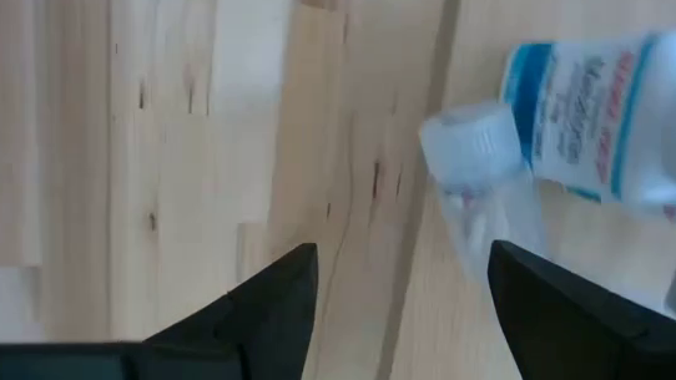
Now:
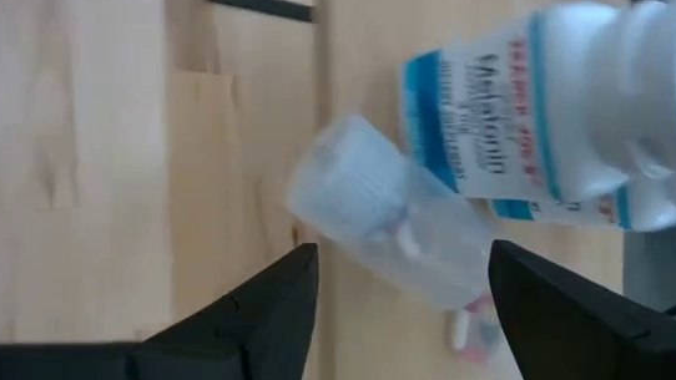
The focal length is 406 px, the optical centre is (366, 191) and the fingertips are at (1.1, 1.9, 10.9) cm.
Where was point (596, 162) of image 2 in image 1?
[659, 175]
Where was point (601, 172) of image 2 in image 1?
[661, 185]
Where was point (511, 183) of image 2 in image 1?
[580, 173]
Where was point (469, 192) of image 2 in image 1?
[541, 173]
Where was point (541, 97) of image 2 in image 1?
[630, 109]
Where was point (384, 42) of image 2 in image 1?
[507, 24]
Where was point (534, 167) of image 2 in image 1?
[604, 165]
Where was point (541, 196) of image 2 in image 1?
[603, 190]
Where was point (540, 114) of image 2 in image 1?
[625, 122]
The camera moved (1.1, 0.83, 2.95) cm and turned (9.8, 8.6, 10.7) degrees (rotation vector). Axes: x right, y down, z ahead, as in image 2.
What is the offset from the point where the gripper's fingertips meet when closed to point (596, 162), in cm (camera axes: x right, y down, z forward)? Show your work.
Same point in image 1: (659, 175)
Lens distortion: small
Corrected for the turn = (659, 175) rotated by (-9.8, -8.6, -10.7) degrees = (573, 199)
Shift in y = 199 - 162 = 37 px
Pixels from centre = 199 - 191 = 8 px
Depth = (focal length * move down - pixels from centre * move ahead) / shift = (406 * 0.83 - 8 * 2.95) / 37 = (336.98 - 23.6) / 37 = 313.38 / 37 = 8.5 cm
Right of the camera = (x - centre x) * depth / focal length = (596 - 366) * 8.5 / 406 = 4.8 cm
Down from the camera = (y - centre y) * depth / focal length = (162 - 191) * 8.5 / 406 = -0.6 cm
Offset = (right, down, depth) - fingertips = (4.8, -0.6, 8.5) - (1.1, 1.9, 10.9) = (3.7, -2.5, -2.4) cm
Is that point where the fingertips would close? no
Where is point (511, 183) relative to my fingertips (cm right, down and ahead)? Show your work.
Same point in image 1: (580, 173)
Lens distortion: small
Corrected for the turn = (580, 173) rotated by (-9.8, -8.6, -10.7) degrees = (507, 210)
Shift in y = 210 - 183 = 27 px
Pixels from centre = 210 - 191 = 19 px
Depth = (focal length * move down - pixels from centre * move ahead) / shift = (406 * 0.83 - 19 * 2.95) / 27 = (336.98 - 56.05) / 27 = 280.93 / 27 = 10.4 cm
Right of the camera = (x - centre x) * depth / focal length = (511 - 366) * 10.4 / 406 = 3.7 cm
Down from the camera = (y - centre y) * depth / focal length = (183 - 191) * 10.4 / 406 = -0.2 cm
Offset = (right, down, depth) - fingertips = (3.7, -0.2, 10.4) - (1.1, 1.9, 10.9) = (2.6, -2.1, -0.5) cm
Is that point where the fingertips would close? no
